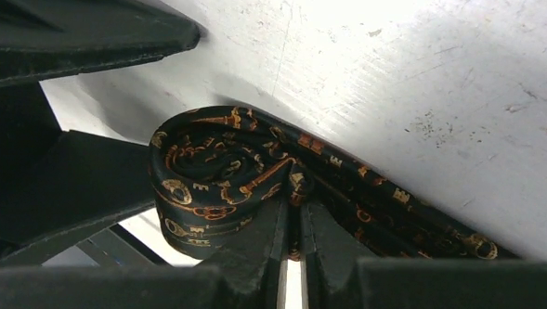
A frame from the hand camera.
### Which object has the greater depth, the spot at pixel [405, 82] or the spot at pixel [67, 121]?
The spot at pixel [67, 121].

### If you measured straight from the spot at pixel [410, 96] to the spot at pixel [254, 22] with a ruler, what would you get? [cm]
Roughly 5.0 centimeters.

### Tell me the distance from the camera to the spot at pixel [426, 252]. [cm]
Roughly 12.6 centimeters.

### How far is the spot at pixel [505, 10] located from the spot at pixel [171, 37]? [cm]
Roughly 9.2 centimeters.

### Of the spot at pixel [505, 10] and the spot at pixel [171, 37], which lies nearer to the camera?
The spot at pixel [505, 10].

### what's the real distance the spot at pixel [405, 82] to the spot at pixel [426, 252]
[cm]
Roughly 5.8 centimeters.

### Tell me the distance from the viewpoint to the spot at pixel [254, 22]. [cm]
Roughly 11.7 centimeters.

